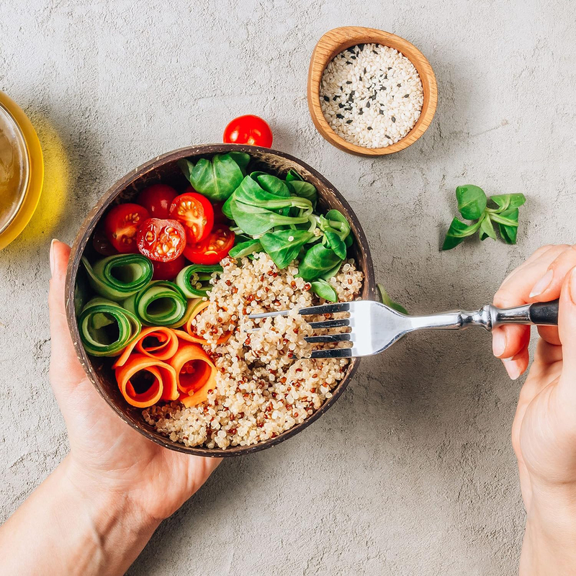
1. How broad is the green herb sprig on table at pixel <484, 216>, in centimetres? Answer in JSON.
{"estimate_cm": 3.1}
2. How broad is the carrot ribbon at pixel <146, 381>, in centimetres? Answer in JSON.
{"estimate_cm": 3.0}
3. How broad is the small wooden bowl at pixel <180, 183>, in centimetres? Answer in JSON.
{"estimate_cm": 14.0}
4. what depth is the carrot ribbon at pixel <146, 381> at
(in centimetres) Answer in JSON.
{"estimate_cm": 41.7}
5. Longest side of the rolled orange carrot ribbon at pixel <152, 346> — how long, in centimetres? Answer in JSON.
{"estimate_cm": 3.6}
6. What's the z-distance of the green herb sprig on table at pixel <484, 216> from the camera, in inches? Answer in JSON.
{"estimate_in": 18.7}
